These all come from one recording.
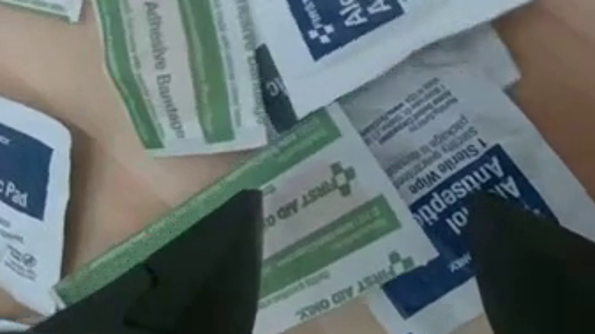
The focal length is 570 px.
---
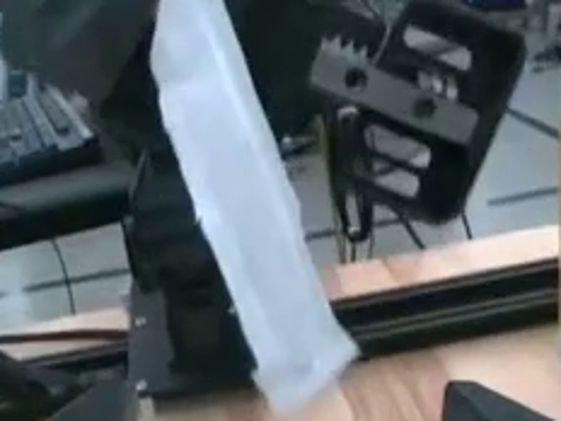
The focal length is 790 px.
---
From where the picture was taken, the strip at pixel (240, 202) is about 13.0 cm away.
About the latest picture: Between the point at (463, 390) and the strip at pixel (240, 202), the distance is 4.8 cm.
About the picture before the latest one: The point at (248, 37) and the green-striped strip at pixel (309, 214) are 3.8 cm apart.
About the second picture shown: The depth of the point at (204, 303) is 59.2 cm.
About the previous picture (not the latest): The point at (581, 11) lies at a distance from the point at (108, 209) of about 10.7 cm.
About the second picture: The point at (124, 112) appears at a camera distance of 20.9 cm.
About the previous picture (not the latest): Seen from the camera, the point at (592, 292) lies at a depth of 6.8 cm.
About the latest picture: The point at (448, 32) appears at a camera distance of 22.6 cm.
